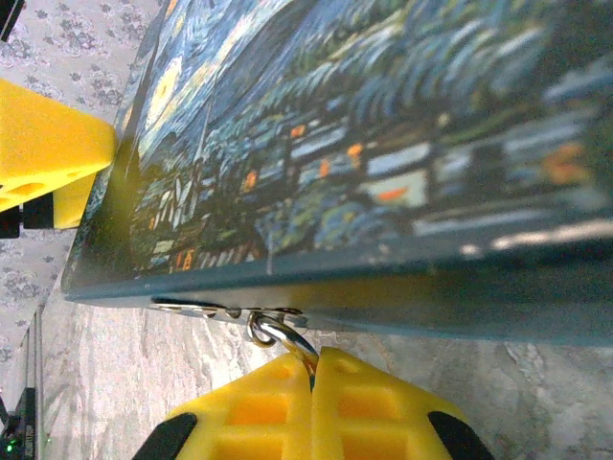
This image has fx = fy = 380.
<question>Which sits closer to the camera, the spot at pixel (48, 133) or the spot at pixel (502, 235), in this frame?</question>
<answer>the spot at pixel (502, 235)</answer>
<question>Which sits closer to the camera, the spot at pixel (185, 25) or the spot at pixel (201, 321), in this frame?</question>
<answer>the spot at pixel (185, 25)</answer>
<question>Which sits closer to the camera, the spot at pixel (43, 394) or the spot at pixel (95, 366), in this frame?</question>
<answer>the spot at pixel (95, 366)</answer>
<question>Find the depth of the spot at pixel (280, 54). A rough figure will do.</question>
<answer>about 2 inches</answer>
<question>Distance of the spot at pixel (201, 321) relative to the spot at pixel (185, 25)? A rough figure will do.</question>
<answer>about 6 inches</answer>
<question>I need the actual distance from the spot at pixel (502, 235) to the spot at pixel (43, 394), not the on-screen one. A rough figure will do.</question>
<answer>about 20 inches</answer>
